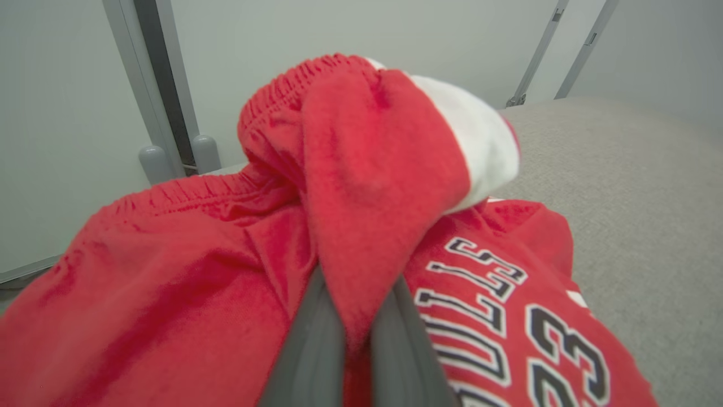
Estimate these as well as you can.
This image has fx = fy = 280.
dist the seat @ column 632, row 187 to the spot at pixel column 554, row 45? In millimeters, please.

about 835 millimeters

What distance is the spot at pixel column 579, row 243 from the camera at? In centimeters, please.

about 19.0 centimeters

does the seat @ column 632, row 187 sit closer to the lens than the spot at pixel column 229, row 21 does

yep

